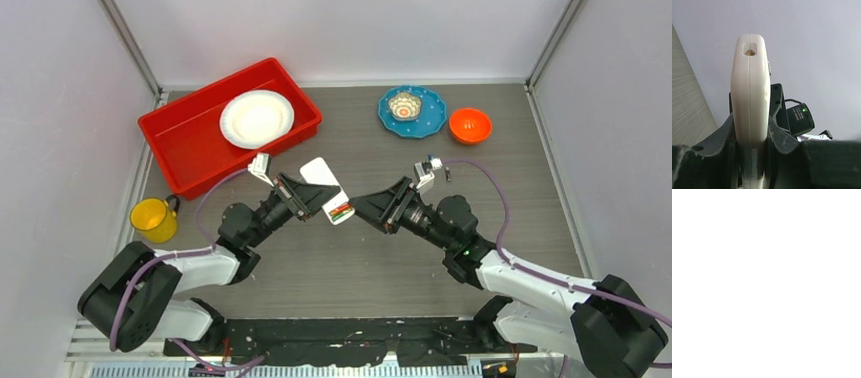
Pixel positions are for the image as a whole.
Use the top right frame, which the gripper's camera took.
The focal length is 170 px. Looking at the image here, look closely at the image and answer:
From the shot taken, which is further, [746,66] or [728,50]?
[728,50]

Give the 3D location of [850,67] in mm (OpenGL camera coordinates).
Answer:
(375, 118, -775)

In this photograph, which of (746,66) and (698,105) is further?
(698,105)

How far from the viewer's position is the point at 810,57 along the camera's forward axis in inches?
29.66

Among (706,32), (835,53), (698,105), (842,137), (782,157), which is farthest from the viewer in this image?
(842,137)

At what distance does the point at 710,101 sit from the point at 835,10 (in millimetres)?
667

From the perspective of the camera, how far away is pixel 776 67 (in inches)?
29.50

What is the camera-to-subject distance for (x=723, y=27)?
70.2 cm

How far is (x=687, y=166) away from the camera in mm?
38

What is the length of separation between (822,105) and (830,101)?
0.045 meters

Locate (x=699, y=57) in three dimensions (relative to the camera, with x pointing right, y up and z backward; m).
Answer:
(-0.292, 0.160, -0.711)

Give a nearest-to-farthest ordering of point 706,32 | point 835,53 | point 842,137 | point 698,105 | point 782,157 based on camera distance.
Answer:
point 782,157, point 698,105, point 706,32, point 835,53, point 842,137

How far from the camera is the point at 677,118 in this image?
0.447 m

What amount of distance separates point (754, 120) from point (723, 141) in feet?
0.074

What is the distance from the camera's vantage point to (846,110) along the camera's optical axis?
0.808 meters

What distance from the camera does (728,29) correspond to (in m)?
0.705

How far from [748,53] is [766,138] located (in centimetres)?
4.9

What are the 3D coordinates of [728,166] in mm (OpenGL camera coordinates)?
(-18, -34, -78)

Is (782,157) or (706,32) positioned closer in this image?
(782,157)

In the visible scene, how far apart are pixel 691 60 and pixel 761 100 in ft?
2.394

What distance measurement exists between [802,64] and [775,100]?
21.50 inches

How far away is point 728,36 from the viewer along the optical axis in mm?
709

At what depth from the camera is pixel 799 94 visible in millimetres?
777
